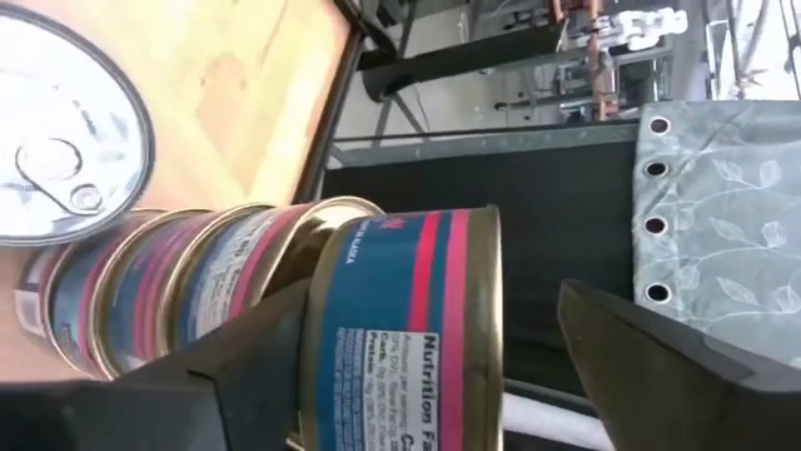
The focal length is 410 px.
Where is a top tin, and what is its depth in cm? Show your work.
Location: (401, 327)
Endpoints: (306, 328), (501, 328)
Span in pixels = 501 - 306 = 195 px
True span ~ 4.1 cm
Distance = focal length * true span / span in pixels = 410 * 4.1 / 195 = 8.6 cm
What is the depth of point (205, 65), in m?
0.425
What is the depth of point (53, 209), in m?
0.143
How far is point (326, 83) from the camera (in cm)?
59.3
